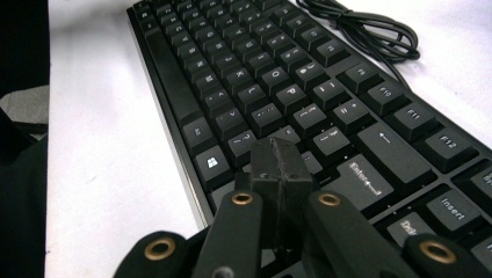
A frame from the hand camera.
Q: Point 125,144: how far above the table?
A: 0 millimeters
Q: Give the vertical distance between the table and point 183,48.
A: 18 millimeters
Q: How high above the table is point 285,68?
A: 17 millimeters
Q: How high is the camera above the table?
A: 129 millimeters
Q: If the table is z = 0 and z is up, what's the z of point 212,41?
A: 18 millimeters
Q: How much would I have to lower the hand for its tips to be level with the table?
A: 33 millimeters
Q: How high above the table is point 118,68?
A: 0 millimeters
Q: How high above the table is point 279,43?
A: 21 millimeters
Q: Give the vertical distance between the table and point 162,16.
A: 17 millimeters
